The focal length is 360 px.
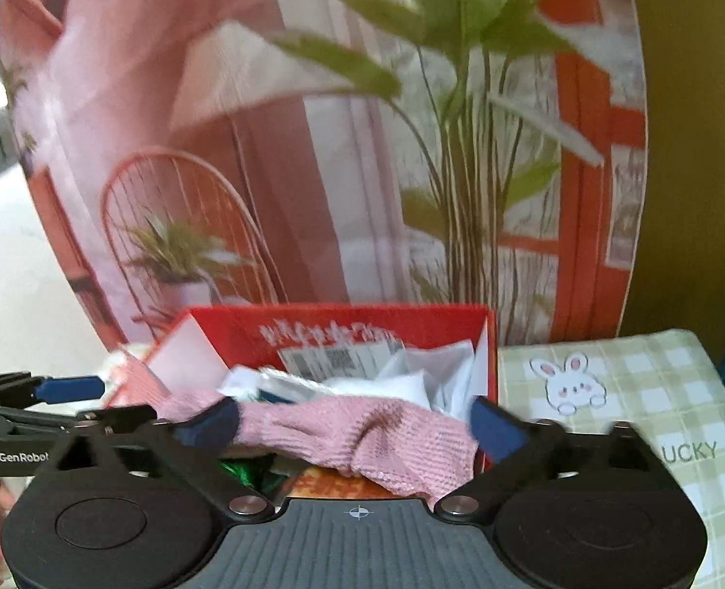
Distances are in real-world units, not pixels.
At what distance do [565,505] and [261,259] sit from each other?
0.516m

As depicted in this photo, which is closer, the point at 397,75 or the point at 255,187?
the point at 397,75

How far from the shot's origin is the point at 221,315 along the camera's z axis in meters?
0.346

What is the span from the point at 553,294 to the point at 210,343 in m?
0.409

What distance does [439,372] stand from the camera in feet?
0.950

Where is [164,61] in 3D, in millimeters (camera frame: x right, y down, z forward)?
(-275, -334, 373)

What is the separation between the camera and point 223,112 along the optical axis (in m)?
0.403

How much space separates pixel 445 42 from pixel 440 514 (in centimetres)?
38.8

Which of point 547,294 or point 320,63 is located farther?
point 547,294

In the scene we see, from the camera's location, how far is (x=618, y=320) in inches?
15.41

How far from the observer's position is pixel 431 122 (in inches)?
13.75

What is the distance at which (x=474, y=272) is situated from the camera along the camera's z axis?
16.97 inches

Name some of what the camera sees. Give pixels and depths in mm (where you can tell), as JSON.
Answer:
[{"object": "green checked tablecloth", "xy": [662, 388]}, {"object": "red box", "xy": [226, 325], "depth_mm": 351}]

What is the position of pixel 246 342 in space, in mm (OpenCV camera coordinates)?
(-118, 48, 355)

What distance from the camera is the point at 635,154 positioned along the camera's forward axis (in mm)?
286

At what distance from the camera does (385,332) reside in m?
0.298

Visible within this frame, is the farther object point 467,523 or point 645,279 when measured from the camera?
point 645,279

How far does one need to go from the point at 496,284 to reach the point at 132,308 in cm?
75.8
